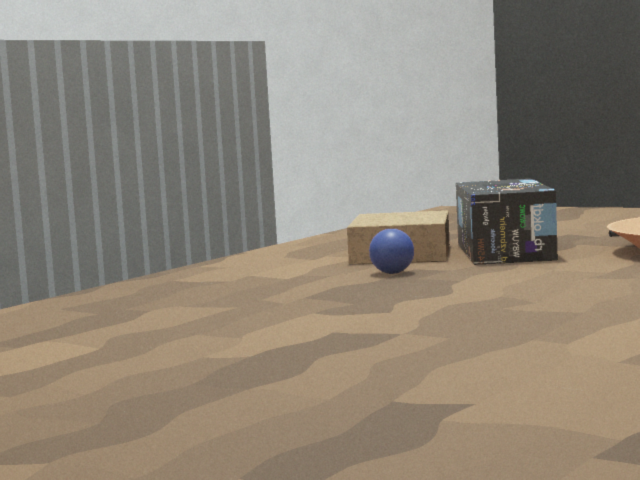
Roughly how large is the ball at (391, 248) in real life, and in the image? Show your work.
Real size ≈ 3.8 cm
Opposite edges: (391, 229), (391, 273)
Size in the image = 273 − 229 = 44 px
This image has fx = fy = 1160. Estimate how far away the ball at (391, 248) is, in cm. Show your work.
Distance from the camera = focal length × real size / size in the image = 1160 × 3.8 / 44 = 100.2 cm
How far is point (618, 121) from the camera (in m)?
1.637
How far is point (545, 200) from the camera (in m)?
1.044
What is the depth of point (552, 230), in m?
1.047
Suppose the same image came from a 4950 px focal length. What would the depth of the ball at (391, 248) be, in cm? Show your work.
Distance from the camera = focal length × real size / size in the image = 4950 × 3.8 / 44 = 427.5 cm
